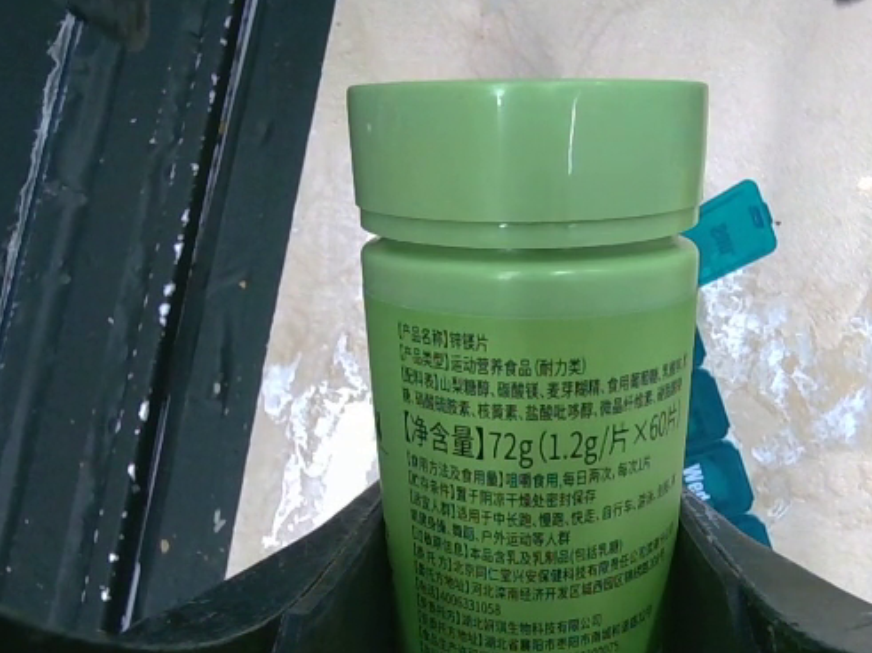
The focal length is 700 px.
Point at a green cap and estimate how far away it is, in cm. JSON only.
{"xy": [460, 162], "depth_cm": 7.9}
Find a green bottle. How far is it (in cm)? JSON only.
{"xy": [528, 206], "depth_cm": 8.0}
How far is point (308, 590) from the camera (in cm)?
8.6
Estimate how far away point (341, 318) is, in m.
0.285
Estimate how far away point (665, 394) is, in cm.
9.8
